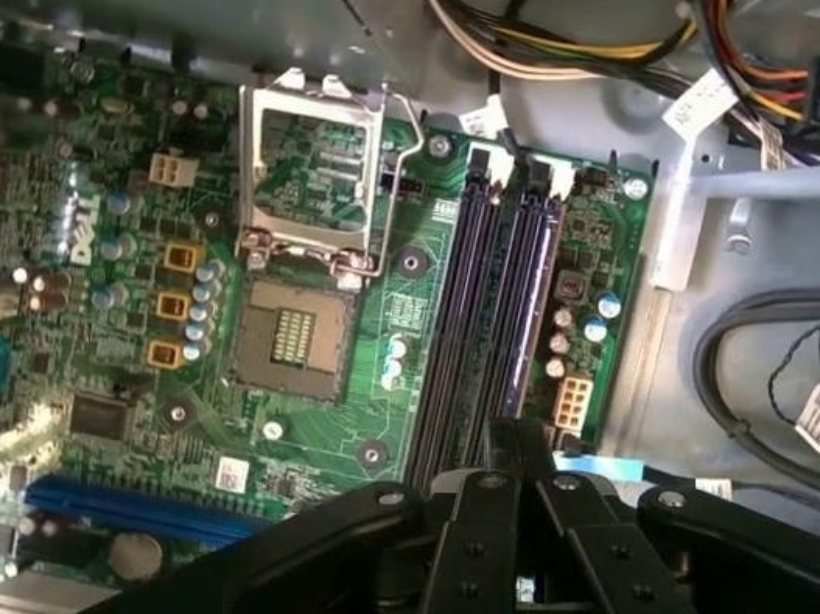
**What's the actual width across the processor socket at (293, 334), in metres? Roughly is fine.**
Somewhere near 0.04 m.

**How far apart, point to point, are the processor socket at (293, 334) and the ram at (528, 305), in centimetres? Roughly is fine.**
I'd say 9 cm.

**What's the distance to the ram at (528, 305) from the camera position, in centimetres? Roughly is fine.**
21 cm, roughly.

